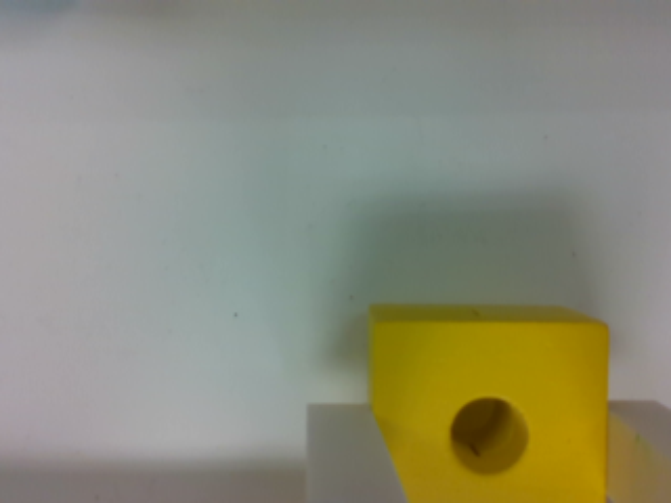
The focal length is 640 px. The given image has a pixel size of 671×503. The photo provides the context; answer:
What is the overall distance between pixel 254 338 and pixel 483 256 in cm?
6.5

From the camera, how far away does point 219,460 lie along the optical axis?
6.79 inches

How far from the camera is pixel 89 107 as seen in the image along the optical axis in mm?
167

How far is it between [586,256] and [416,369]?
65mm

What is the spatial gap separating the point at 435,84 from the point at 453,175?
0.024 m

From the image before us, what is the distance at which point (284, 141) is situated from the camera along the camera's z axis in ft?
0.556

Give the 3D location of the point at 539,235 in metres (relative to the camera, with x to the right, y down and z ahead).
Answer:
(0.055, -0.004, 0.174)

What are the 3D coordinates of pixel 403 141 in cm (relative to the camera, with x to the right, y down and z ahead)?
(1.8, -2.9, 17.1)

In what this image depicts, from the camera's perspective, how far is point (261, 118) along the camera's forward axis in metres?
0.169

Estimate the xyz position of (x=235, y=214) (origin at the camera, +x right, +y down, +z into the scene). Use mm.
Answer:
(-27, -9, 170)

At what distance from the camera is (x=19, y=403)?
0.170 metres

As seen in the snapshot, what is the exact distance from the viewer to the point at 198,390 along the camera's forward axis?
17.2 centimetres

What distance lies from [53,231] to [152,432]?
2.31 inches

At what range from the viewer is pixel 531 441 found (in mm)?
141

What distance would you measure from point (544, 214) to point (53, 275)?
5.14 inches

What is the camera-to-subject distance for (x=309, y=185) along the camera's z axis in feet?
0.559

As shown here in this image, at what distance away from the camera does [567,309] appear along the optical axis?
0.560 ft

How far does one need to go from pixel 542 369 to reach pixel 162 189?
103 mm
